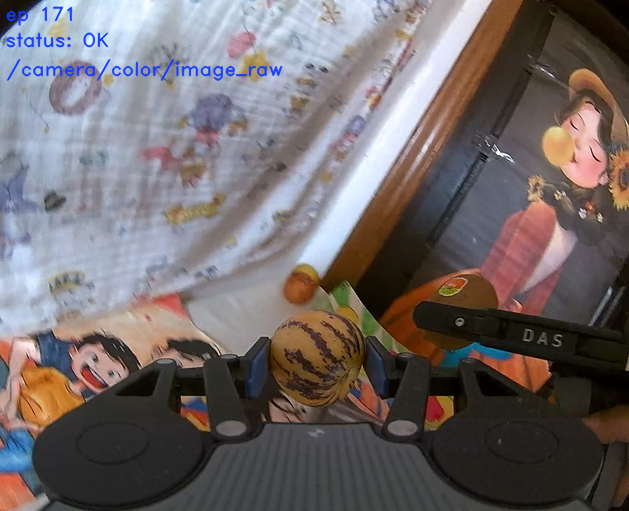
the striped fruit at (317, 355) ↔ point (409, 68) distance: 0.639 meters
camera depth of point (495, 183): 0.693 meters
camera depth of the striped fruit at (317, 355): 0.124 meters
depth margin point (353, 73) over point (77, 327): 0.104 meters
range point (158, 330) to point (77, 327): 0.106 meters
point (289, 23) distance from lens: 0.190 meters
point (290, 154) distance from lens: 0.369 meters
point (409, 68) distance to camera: 0.497 meters
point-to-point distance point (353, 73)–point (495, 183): 0.584 meters
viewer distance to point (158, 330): 0.316 meters
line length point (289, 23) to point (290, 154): 0.190 meters
